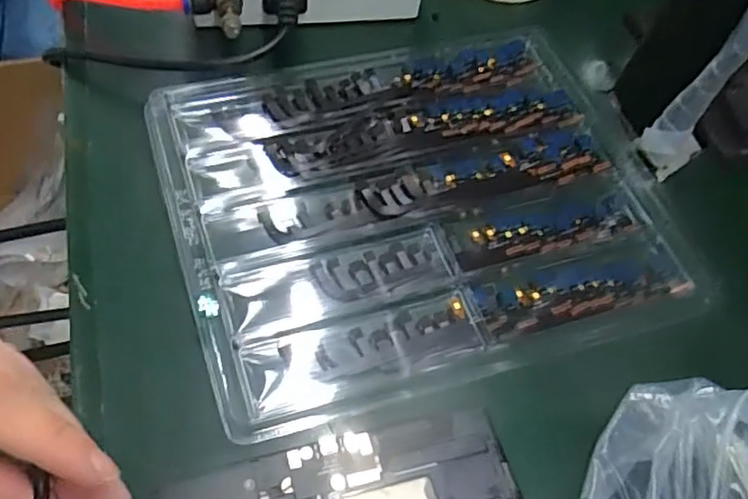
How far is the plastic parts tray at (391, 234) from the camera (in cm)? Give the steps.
Edge pixels: (187, 299), (651, 177)
True span ≈ 27.7 cm
Span in pixels = √((651 - 187)² + (299 - 177)²) = 480 px
Focal length ≈ 600 px
Distance = focal length · true span / span in pixels = 600 · 27.7 / 480 = 34.6 cm
